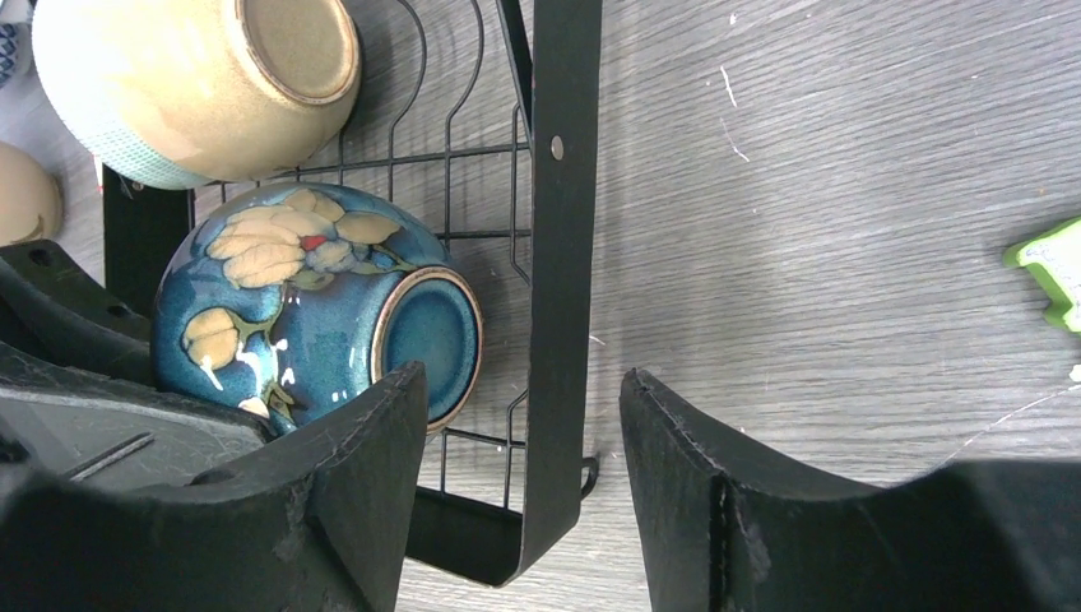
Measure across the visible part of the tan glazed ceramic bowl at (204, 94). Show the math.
Actual size ≈ 13.4 cm
Edge pixels: (47, 94), (356, 94)
Apparent size = 356 - 47 = 309 px
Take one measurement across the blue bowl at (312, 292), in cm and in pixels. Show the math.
Actual size ≈ 10.7 cm
Edge pixels: (156, 308), (478, 308)
Apparent size = 478 - 156 = 322 px
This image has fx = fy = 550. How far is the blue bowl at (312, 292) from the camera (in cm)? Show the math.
Depth = focal length · actual size / apparent size = 550 · 10.7 / 322 = 18.3 cm
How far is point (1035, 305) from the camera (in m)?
0.168
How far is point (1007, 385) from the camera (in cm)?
17.2
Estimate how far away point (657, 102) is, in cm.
22.3
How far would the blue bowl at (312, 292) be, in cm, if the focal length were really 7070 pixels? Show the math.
Depth = focal length · actual size / apparent size = 7070 · 10.7 / 322 = 234.9 cm
